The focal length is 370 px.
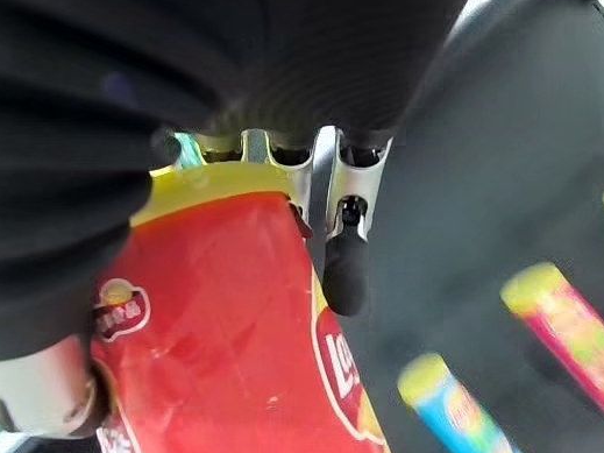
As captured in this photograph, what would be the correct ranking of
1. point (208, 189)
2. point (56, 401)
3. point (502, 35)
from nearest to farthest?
1. point (56, 401)
2. point (208, 189)
3. point (502, 35)

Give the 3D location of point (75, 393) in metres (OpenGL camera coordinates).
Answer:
(-0.046, -0.033, -0.069)

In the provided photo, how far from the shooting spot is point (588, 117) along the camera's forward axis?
0.57 meters

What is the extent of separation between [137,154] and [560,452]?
614 mm

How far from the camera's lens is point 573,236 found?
1.885ft

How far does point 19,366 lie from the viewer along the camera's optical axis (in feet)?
0.19

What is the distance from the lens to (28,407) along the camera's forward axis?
0.205ft

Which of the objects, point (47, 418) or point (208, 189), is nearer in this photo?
point (47, 418)

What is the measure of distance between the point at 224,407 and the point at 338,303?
5.5 cm

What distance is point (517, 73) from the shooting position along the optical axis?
1.883 ft

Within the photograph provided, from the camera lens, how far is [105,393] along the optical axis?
77 millimetres

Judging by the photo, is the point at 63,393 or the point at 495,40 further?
the point at 495,40

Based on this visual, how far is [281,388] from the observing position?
83mm

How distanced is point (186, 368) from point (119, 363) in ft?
0.05

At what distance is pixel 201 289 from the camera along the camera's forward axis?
8.3 cm

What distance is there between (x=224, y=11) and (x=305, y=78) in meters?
0.02

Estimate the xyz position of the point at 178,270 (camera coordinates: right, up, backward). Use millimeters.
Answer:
(-29, -10, -82)

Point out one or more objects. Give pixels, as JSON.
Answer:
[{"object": "red can", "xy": [248, 367]}]
